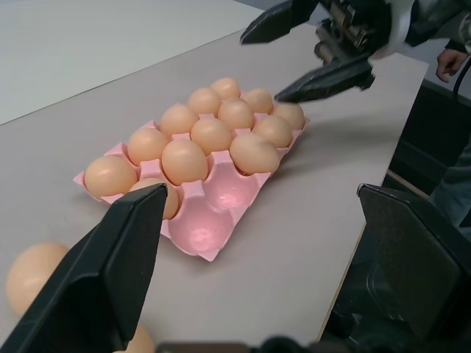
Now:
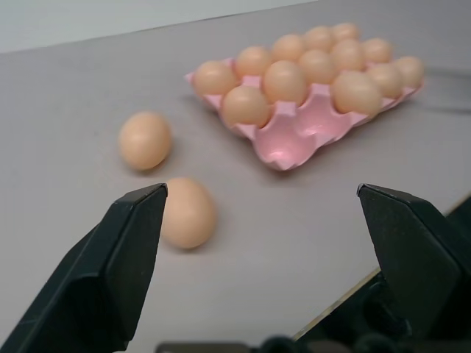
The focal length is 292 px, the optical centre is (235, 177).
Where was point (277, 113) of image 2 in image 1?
[185, 198]
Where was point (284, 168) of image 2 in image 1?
[210, 258]
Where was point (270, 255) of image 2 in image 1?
out of view
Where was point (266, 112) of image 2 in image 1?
[175, 199]
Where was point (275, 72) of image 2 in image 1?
[172, 152]
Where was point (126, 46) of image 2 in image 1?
out of view
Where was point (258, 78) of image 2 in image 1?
[156, 161]
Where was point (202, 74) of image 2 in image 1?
[95, 175]
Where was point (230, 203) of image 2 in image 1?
[165, 312]
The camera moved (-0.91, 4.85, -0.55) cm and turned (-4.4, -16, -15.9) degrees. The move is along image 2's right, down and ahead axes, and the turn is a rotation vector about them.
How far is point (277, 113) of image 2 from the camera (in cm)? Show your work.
In image 1: (185, 198)
Lens distortion: small
Without the rotation = (185, 198) rotated by (4.4, 16, 15.9) degrees = (265, 172)
Disparity in y = 172 - 113 = 59 px
Pixels from centre = 172 - 177 = -5 px
Depth = (focal length · move down - pixels from centre · move ahead) / disparity = (292 · 4.85 - (-5) · (-0.55)) / 59 = (1416.2 - 2.75) / 59 = 1413.45 / 59 = 24.0 cm
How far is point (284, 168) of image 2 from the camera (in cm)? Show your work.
In image 1: (210, 258)
Lens distortion: small
Without the rotation = (210, 258) rotated by (4.4, 16, 15.9) degrees = (273, 236)
Disparity in y = 236 - 168 = 68 px
Pixels from centre = 236 - 177 = 59 px
Depth = (focal length · move down - pixels from centre · move ahead) / disparity = (292 · 4.85 - 59 · (-0.55)) / 68 = (1416.2 - (-32.45)) / 68 = 1448.65 / 68 = 21.3 cm
